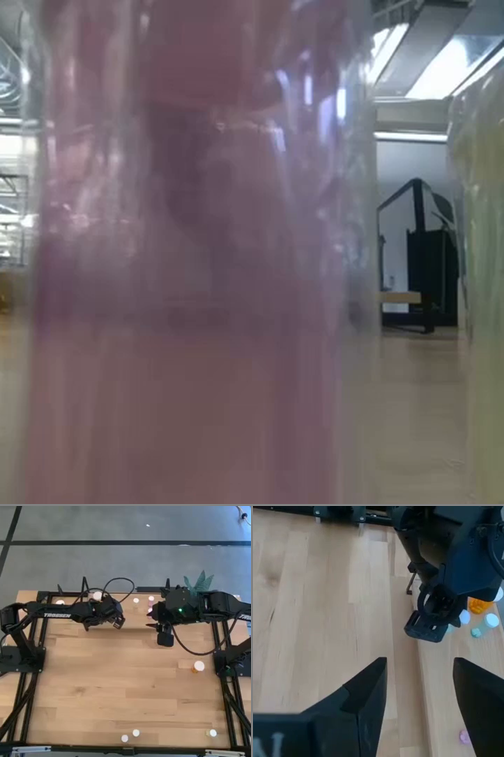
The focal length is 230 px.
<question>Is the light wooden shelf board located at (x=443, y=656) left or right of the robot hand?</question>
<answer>Right</answer>
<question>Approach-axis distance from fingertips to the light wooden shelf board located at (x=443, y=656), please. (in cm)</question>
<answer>28.8 centimetres</answer>
